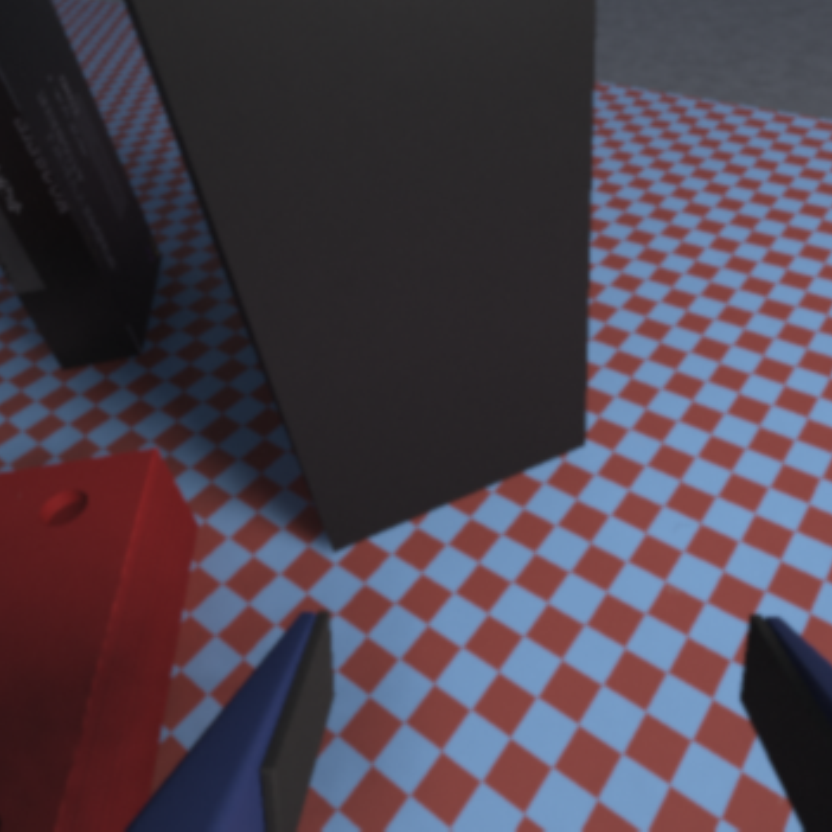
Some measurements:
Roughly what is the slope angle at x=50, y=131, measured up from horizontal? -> ~90°.
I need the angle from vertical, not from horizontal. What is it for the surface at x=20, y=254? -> ~0°.
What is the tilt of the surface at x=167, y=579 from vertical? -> ~0°.
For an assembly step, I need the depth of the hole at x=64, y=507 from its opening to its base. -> ~6 mm.
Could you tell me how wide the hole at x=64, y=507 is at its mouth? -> ~15 mm.
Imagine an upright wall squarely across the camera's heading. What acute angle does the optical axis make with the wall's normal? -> ~44°.
